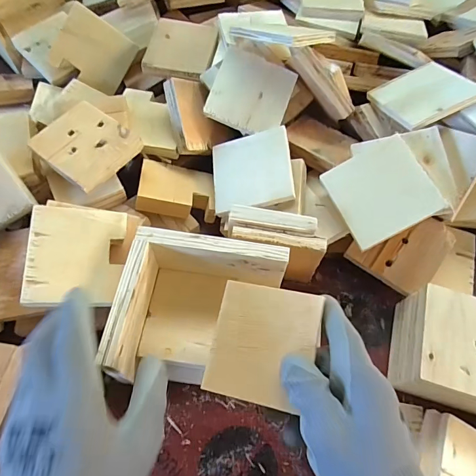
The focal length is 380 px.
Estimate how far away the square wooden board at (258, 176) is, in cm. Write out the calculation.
Edges: (213, 179), (291, 162)
True span ≈ 9.1 cm
Span in pixels = √((291 - 213)² + (179 - 162)²) = 80 px
Distance = focal length · true span / span in pixels = 380 · 9.1 / 80 = 43.2 cm
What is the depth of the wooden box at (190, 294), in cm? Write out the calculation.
Edges: (101, 366), (288, 250)
True span ≈ 20.4 cm
Span in pixels = √((288 - 101)² + (366 - 250)²) = 220 px
Distance = focal length · true span / span in pixels = 380 · 20.4 / 220 = 35.2 cm
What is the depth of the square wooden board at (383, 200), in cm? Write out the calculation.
Edges: (355, 143), (405, 229)
True span ≈ 10.0 cm
Span in pixels = √((405 - 355)² + (229 - 143)²) = 99 px
Distance = focal length · true span / span in pixels = 380 · 10.0 / 99 = 38.4 cm
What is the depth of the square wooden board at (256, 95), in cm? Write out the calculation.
Edges: (214, 78), (286, 111)
True span ≈ 9.4 cm
Span in pixels = √((286 - 214)² + (111 - 78)²) = 79 px
Distance = focal length · true span / span in pixels = 380 · 9.4 / 79 = 45.2 cm
